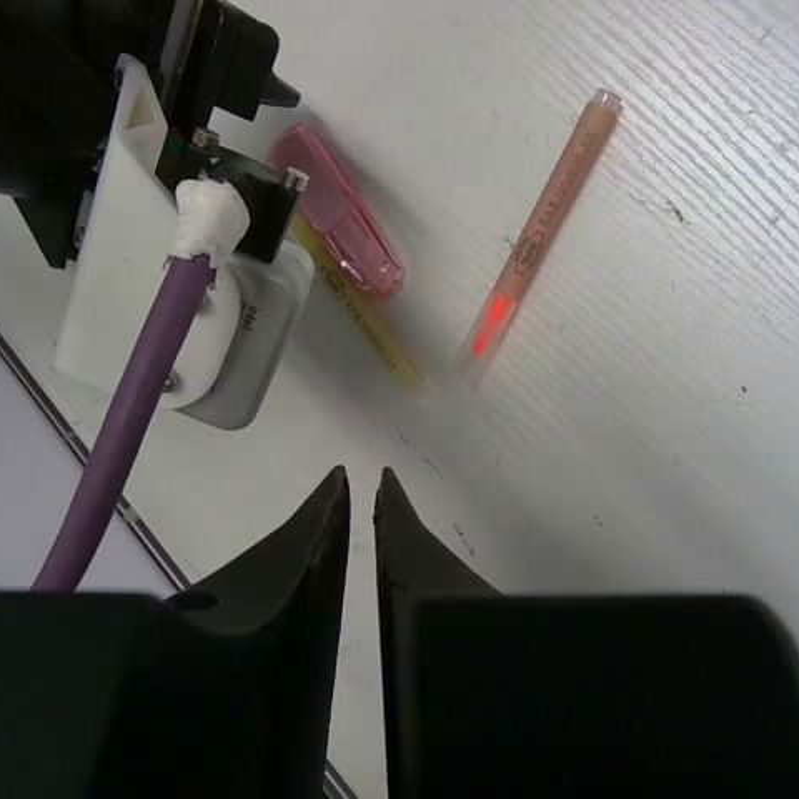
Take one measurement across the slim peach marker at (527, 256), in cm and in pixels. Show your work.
True span ≈ 12.0 cm
Endpoints: (464, 380), (612, 92)
Span in the image = √((612 − 464)² + (380 − 92)²) = 324 px
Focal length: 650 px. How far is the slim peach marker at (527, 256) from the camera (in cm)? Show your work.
Distance = focal length × true span ÷ span in the image = 650 × 12.0 ÷ 324 = 24.1 cm
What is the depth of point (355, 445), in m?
0.301
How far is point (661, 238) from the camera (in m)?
0.235
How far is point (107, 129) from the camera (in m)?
0.167
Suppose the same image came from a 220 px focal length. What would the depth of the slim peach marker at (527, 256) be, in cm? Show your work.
Distance = focal length × true span ÷ span in the image = 220 × 12.0 ÷ 324 = 8.1 cm
